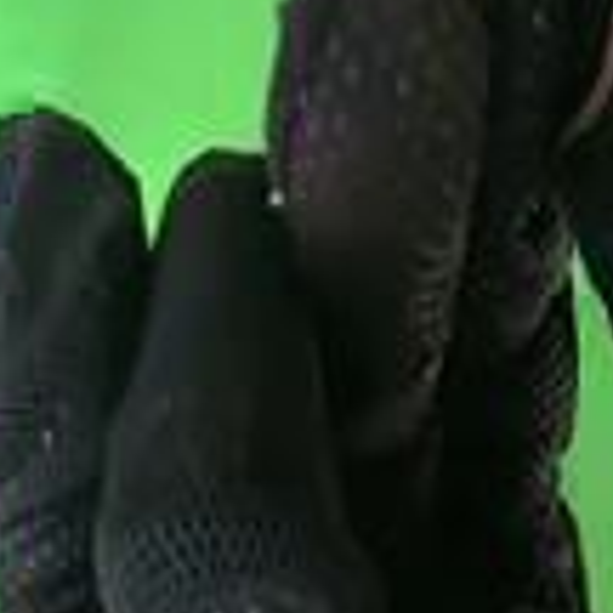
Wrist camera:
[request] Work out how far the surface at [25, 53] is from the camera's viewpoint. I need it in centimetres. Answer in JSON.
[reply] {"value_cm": 119}
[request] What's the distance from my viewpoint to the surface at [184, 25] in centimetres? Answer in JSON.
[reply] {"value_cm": 123}
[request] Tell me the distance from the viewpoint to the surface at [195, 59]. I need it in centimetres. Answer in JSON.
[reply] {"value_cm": 124}
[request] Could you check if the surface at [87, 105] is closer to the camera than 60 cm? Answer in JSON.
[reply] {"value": false}
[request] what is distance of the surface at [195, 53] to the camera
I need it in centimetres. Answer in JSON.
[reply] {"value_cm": 124}
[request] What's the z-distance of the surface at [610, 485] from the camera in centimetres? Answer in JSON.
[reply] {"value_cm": 136}
